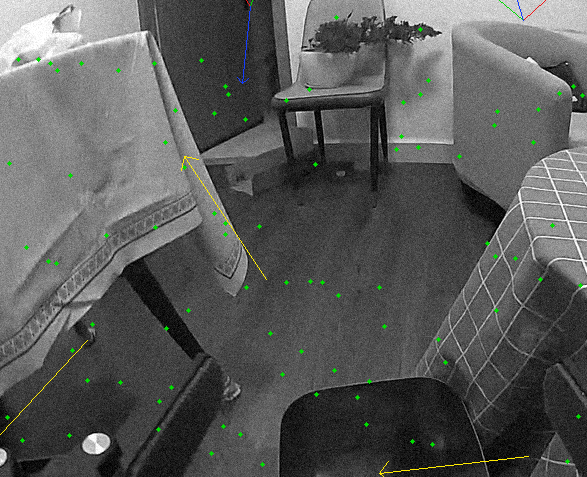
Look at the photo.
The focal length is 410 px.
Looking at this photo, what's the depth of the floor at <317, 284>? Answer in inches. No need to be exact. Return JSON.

{"answer_in": 45}

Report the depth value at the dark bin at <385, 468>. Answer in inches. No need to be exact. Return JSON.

{"answer_in": 24}

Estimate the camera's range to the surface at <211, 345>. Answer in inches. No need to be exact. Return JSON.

{"answer_in": 40}

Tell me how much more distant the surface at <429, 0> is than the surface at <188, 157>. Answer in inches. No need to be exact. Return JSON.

{"answer_in": 35}

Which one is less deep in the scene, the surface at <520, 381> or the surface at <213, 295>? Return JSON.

{"answer": "surface at <520, 381>"}

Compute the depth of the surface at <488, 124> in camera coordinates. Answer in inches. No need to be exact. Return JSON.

{"answer_in": 44}

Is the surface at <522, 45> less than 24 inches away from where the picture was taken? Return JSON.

{"answer": false}

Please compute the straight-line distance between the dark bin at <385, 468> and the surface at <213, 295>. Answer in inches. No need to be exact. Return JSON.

{"answer_in": 29}

